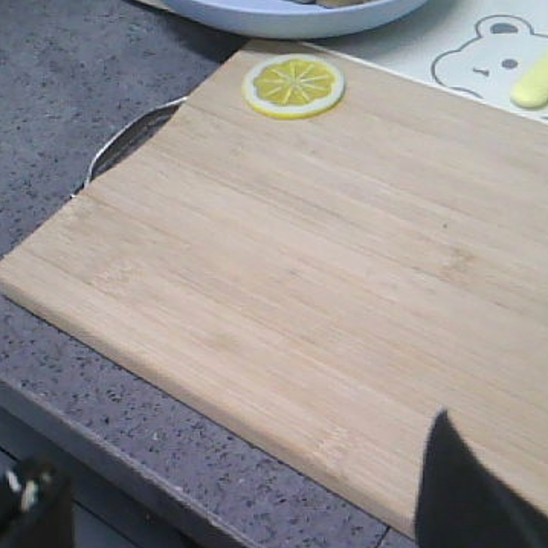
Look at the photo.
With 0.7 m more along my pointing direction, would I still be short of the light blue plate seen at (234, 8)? No
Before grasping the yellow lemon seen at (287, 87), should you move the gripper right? Yes
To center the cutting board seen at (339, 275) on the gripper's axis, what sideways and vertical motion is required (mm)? 49 mm to the right and 41 mm down
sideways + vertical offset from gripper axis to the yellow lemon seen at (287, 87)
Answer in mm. 31 mm to the right and 33 mm up
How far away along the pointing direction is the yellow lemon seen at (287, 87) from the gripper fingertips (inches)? About 13.8 in
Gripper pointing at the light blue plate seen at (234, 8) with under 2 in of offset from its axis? No
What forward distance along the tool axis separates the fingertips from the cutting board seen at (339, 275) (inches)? About 9.2 in
